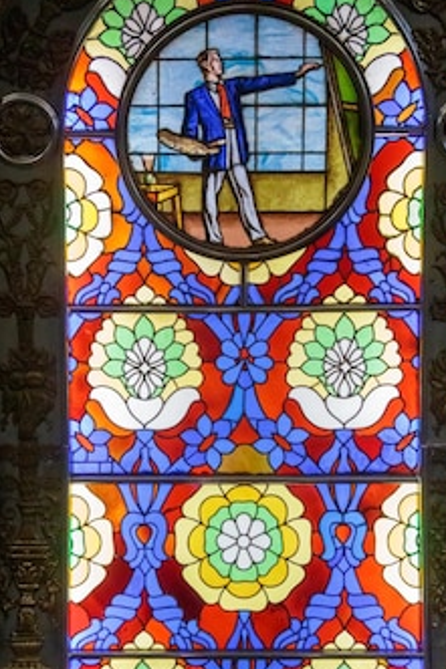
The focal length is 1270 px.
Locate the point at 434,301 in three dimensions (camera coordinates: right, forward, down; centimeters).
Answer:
(52, 315, -8)

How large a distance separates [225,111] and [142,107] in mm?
206

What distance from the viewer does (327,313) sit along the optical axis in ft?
10.4

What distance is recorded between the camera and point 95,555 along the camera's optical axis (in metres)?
3.14

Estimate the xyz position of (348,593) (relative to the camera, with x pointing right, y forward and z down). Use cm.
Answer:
(31, 312, 64)

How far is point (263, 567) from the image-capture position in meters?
3.13

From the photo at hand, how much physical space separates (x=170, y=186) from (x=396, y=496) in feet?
3.13

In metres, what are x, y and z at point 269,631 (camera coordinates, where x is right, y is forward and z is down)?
(0.12, 3.12, 0.74)

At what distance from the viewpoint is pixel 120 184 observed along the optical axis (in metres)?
3.18

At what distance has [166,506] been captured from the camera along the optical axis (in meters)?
3.14

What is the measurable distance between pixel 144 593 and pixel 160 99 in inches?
48.3

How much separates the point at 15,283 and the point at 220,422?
0.61 metres

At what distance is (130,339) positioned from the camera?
317 cm

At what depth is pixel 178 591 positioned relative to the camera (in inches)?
123

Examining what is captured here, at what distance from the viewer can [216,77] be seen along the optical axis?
319 cm

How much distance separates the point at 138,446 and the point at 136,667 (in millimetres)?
555

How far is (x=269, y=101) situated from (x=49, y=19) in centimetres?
57

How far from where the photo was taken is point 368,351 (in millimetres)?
3166
